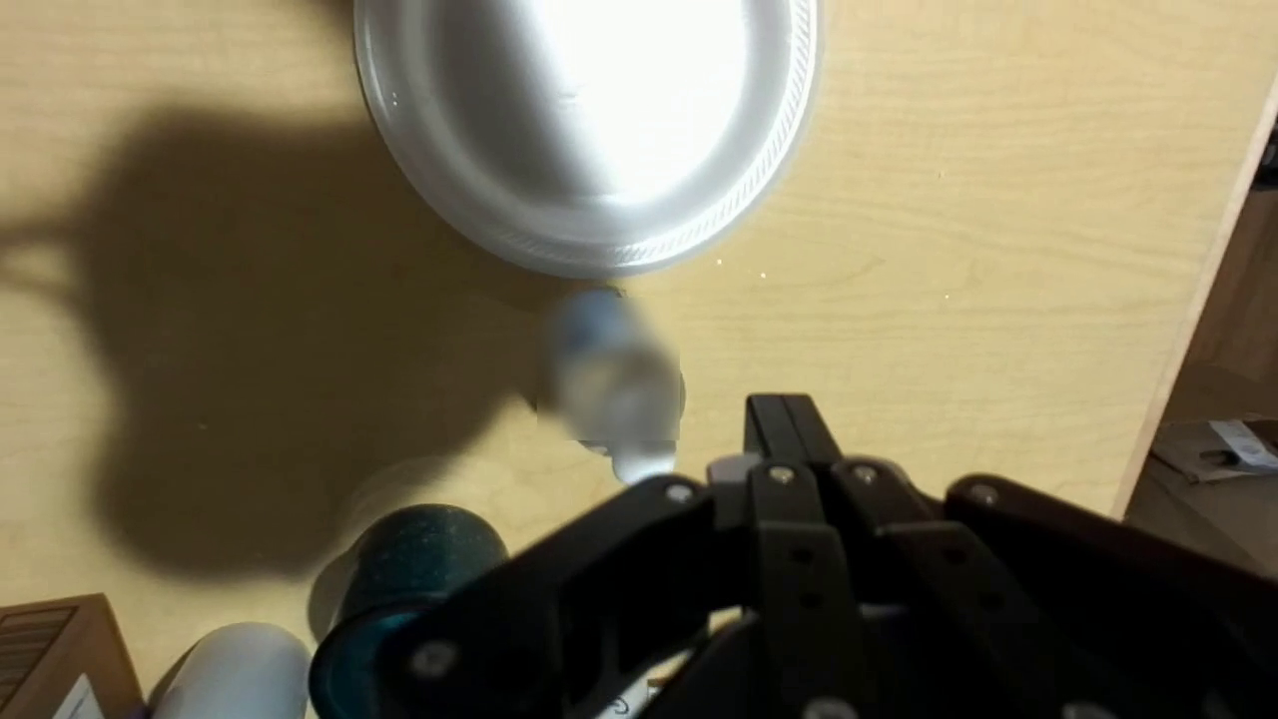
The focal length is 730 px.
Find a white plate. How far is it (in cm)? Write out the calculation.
Pixel: (592, 118)
Edges: (384, 138), (796, 138)
Apparent size = 796 − 384 = 412 px
True size ≈ 20.8 cm
Depth = focal length × true size / apparent size = 730 × 20.8 / 412 = 36.9 cm
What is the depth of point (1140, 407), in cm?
52.4
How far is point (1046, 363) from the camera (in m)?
0.49
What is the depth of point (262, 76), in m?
0.34
